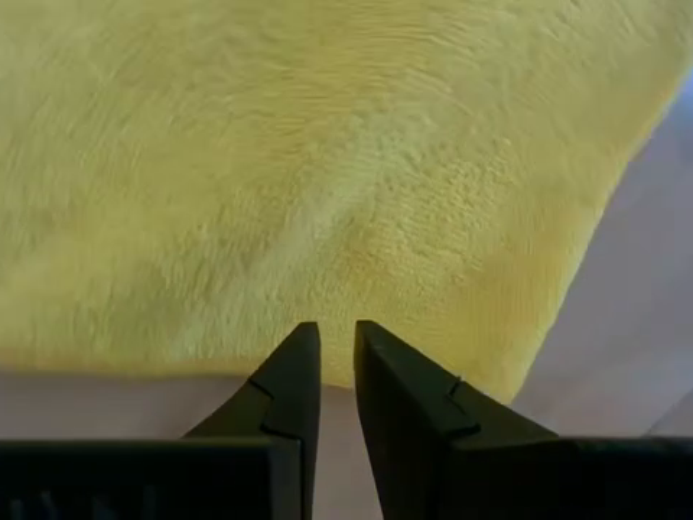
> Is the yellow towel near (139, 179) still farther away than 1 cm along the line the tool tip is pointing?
Yes.
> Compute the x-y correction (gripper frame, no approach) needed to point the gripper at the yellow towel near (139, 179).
Left 4.7 cm, up 3.5 cm.
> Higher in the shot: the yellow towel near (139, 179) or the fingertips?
The yellow towel near (139, 179).
